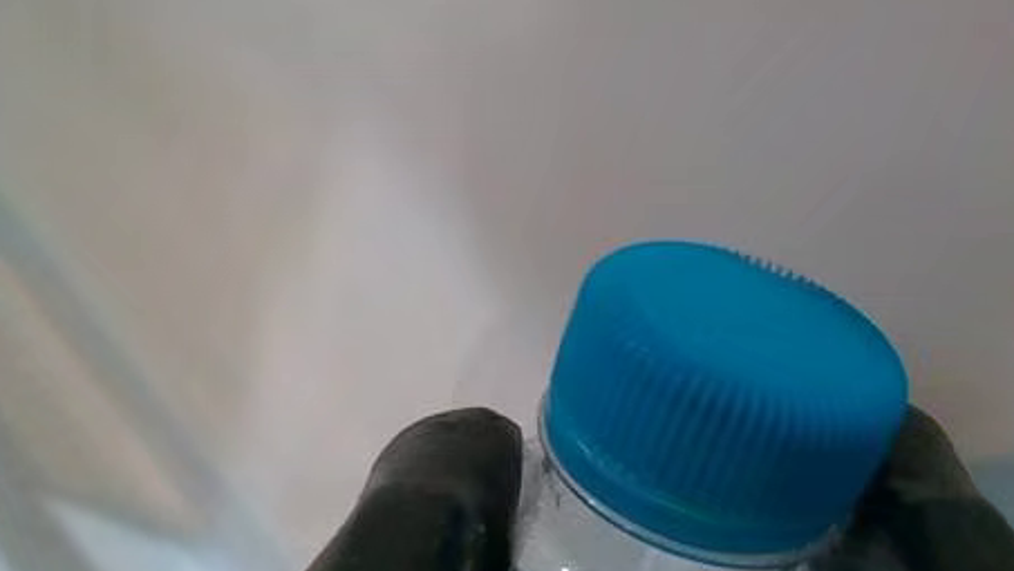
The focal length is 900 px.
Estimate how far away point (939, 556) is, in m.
0.068
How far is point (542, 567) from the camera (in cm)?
8.0
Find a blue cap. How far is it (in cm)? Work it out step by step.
Location: (724, 410)
Endpoints: (561, 347), (875, 465)
Span in pixels = sqrt((875 - 561)^2 + (465 - 347)^2) = 335 px
Real span: about 2.8 cm
Distance from the camera = focal length * real span / span in pixels = 900 * 2.8 / 335 = 7.5 cm
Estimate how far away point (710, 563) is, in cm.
7.5
